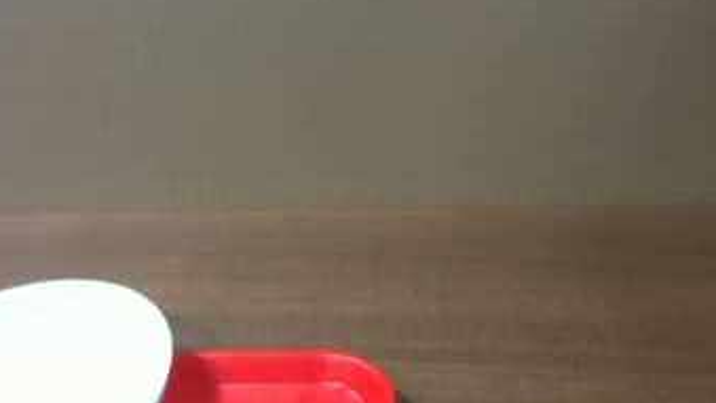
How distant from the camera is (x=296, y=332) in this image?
1.481 feet

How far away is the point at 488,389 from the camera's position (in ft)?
1.25

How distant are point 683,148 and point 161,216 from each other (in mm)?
466

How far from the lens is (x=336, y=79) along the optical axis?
585 mm

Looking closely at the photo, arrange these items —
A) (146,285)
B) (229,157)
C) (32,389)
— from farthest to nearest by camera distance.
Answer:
1. (229,157)
2. (146,285)
3. (32,389)

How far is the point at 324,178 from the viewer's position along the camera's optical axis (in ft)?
2.06

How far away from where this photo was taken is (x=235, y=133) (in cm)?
62.0

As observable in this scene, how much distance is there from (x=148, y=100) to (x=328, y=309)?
0.28 metres

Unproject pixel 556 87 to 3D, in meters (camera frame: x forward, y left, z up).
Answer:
(0.560, -0.163, 0.093)

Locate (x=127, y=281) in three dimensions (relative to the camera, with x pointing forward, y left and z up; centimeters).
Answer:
(53.3, 17.7, -6.2)

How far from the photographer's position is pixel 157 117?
0.62m

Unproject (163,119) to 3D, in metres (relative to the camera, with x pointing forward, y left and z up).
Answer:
(0.624, 0.174, 0.074)

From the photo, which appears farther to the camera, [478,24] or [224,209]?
[224,209]

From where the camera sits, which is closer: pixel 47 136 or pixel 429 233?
pixel 429 233

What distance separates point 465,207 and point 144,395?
1.099 ft

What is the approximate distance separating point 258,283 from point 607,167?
31.0 cm

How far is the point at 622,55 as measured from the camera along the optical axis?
0.54m

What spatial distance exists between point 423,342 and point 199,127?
0.31 metres

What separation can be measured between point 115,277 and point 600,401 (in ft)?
1.22

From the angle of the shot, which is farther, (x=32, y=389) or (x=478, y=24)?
(x=478, y=24)

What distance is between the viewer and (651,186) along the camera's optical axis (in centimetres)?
58.4

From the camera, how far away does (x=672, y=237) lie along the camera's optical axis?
525 mm

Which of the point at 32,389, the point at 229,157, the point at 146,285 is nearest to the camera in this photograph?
the point at 32,389
